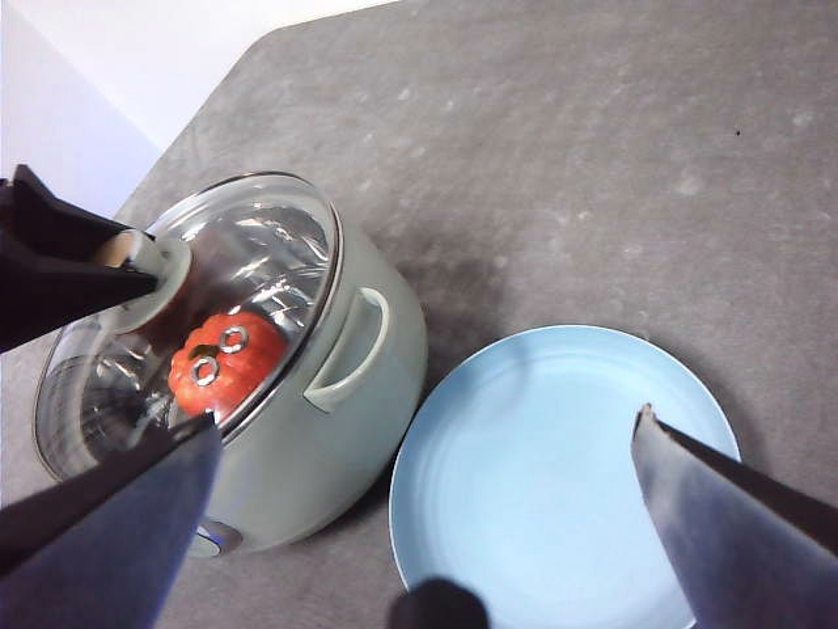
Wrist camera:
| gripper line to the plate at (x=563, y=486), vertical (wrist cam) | down 15 centimetres |
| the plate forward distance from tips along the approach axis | 17 centimetres |
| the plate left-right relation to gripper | right |
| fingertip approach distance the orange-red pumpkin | 24 centimetres |
